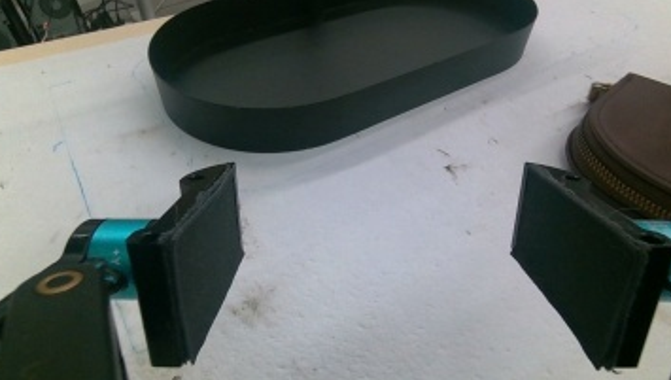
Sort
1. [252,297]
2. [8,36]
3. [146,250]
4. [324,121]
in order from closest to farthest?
[146,250]
[252,297]
[324,121]
[8,36]

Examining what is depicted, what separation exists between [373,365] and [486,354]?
4.3 cm

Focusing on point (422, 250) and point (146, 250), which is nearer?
point (146, 250)

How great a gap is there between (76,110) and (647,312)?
11.46 inches

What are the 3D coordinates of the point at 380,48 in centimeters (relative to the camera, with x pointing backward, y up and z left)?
(-31.9, 11.1, -3.6)

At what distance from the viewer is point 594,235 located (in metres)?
0.076

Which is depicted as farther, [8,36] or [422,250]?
[8,36]

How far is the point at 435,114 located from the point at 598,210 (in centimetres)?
19.0

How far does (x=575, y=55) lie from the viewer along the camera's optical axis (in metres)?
0.320

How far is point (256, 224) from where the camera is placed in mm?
195

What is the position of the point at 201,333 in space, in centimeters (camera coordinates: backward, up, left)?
(-8.1, -2.8, 2.6)

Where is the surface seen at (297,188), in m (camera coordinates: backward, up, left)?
(-0.212, 0.001, 0.019)

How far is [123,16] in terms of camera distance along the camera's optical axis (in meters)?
1.712

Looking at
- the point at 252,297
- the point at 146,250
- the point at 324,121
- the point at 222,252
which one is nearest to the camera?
the point at 146,250

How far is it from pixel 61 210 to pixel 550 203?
0.209 metres

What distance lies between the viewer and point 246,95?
0.269 meters

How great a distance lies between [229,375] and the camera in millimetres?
146

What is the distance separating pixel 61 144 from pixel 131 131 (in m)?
0.037

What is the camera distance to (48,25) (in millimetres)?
1287

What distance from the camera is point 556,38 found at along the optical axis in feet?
1.118

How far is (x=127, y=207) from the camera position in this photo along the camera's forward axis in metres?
0.200

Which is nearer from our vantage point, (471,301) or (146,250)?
(146,250)

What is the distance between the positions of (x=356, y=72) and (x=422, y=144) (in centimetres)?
8.7
